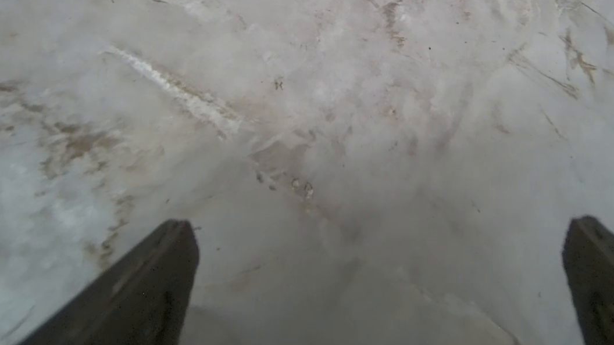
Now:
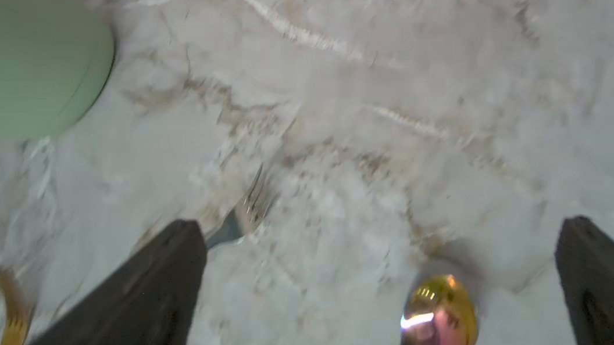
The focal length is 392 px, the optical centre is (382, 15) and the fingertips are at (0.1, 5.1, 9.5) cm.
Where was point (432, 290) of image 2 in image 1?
out of view
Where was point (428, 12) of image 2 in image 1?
out of view
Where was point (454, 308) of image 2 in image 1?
out of view
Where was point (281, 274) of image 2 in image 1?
out of view
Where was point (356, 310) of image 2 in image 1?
out of view
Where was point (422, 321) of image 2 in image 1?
out of view
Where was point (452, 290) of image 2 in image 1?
out of view
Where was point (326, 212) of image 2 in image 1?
out of view
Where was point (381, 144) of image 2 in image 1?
[113, 114]
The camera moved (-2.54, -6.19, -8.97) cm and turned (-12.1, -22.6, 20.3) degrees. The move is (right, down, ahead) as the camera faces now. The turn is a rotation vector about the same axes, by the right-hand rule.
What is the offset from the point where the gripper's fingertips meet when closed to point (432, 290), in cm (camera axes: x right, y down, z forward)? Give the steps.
In image 1: out of view, so can't triangulate
Depth ≈ 21.3 cm
Right of the camera ≈ 2.7 cm
Down from the camera ≈ 14.0 cm
From the fingertips = (right, down, depth) − fingertips = (2.7, 14.0, 21.3) − (0.1, 5.1, 9.5) = (2.6, 8.9, 11.8) cm
Between the fingers? no
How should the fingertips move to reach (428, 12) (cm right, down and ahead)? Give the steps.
In image 1: out of view, so can't triangulate
Depth ≈ 30.7 cm
Right of the camera = (x − centre x) × depth ÷ focal length = (428 − 382) × 30.7 ÷ 392 = 3.6 cm
Down from the camera = (y − centre y) × depth ÷ focal length = (12 − 15) × 30.7 ÷ 392 = -0.2 cm
From the fingertips = (right, down, depth) − fingertips = (3.6, -0.2, 30.7) − (0.1, 5.1, 9.5) = (3.5, -5.3, 21.2) cm
Between the fingers? no
